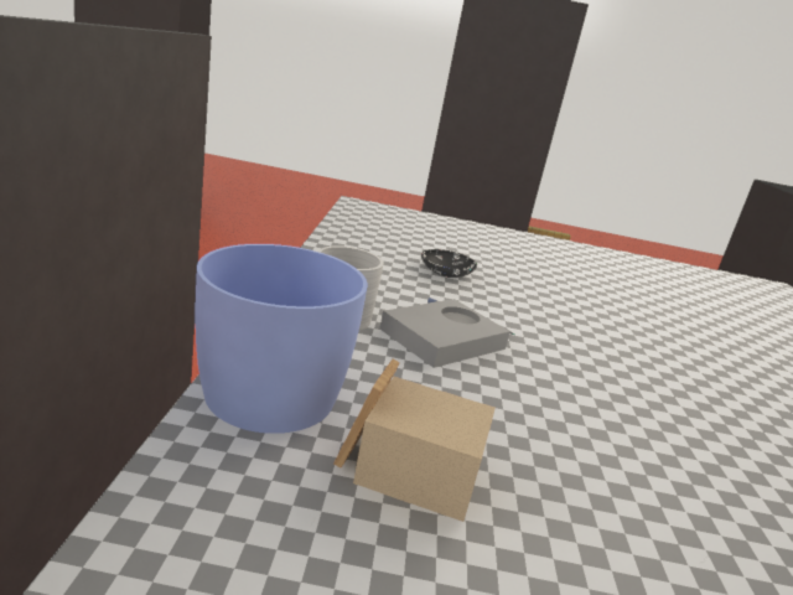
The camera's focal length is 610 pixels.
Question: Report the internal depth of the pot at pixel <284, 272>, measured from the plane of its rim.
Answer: 4 in

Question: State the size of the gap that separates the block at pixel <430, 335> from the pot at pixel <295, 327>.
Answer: 5 in

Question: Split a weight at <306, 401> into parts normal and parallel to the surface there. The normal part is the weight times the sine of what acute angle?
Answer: 9 degrees

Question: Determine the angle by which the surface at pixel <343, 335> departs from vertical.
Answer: 2 degrees

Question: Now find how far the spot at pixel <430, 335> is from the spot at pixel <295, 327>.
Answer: 9 in

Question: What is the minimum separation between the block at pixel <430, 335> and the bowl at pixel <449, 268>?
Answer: 5 in

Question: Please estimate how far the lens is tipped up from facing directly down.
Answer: 68 degrees

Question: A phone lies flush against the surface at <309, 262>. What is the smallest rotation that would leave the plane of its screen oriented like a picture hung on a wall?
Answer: 0 degrees

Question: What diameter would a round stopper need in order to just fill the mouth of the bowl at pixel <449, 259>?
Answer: 3 in

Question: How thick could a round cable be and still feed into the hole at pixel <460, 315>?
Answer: 2 in

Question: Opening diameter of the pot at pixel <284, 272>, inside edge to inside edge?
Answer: 5 in

